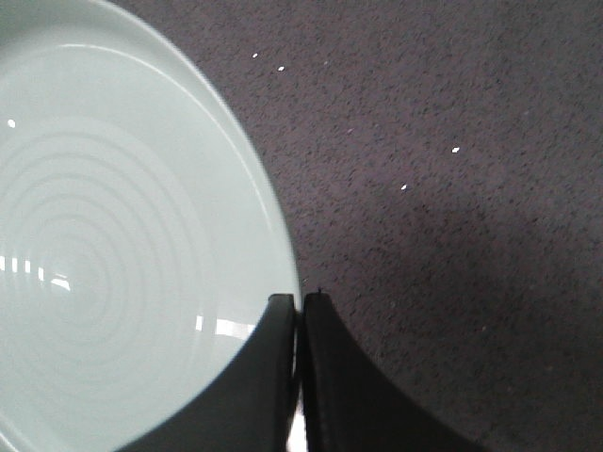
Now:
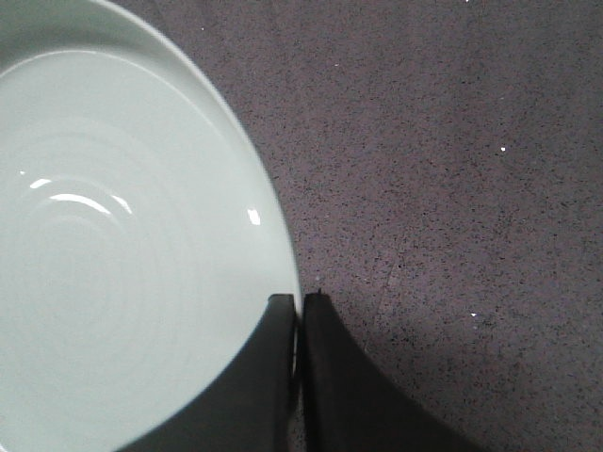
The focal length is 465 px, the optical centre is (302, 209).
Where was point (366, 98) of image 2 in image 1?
[356, 113]
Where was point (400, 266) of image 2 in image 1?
hidden
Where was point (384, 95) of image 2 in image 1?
[377, 108]
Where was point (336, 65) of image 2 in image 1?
[325, 63]
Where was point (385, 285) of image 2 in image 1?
hidden
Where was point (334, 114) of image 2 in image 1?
[317, 138]
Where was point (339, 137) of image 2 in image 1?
[320, 171]
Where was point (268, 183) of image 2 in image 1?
moved
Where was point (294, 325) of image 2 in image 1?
on the gripper
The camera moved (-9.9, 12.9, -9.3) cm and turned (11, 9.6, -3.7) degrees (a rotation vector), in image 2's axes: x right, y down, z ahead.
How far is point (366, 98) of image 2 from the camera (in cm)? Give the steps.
In image 1: (356, 113)
Lens distortion: small
Without the rotation = (356, 113) rotated by (-11, -9.6, 3.7) degrees = (280, 205)
Shift in y = 205 - 98 = 107 px
Pixels from centre = 205 - 209 = -4 px
Depth = (focal length * move down - pixels from centre * move ahead) / shift = (465 * 12.9 - (-4) * (-9.3)) / 107 = (5998.5 - 37.2) / 107 = 5961.3 / 107 = 55.7 cm
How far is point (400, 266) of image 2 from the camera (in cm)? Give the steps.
In image 1: hidden, so can't triangulate
Depth by eye ≈ 40.9 cm
